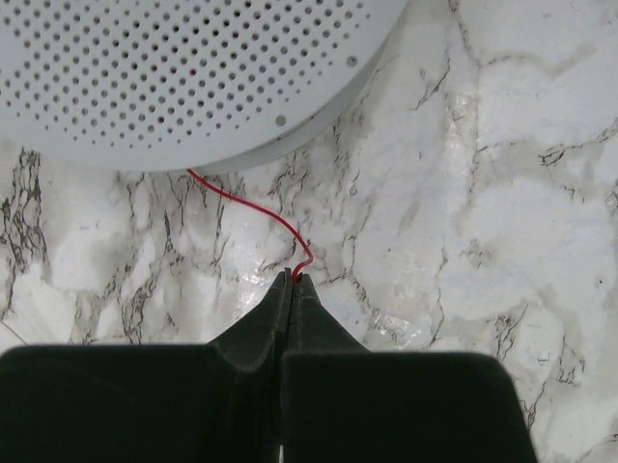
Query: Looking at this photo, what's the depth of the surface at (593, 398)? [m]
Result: Looks like 0.209 m.
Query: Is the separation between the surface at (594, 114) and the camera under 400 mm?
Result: yes
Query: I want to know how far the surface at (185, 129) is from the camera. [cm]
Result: Depth: 12.7 cm.
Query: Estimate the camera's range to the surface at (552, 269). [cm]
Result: The camera is 19.9 cm from the surface at (552, 269).
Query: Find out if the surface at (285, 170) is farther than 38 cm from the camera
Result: no
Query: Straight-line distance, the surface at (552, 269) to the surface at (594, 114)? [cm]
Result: 8.1 cm
